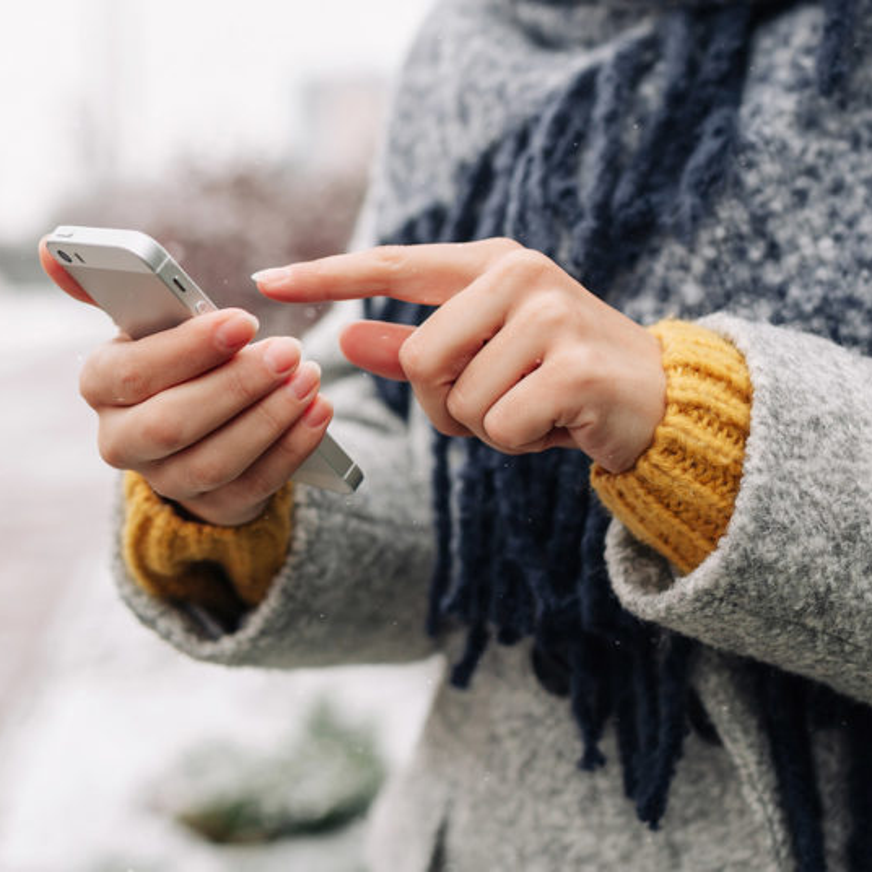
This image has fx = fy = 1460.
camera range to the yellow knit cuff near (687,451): 44.1 centimeters
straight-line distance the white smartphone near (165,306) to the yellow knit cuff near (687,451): 17.1 centimeters
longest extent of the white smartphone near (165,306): 12.5 centimeters
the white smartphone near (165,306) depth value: 47.2 centimeters
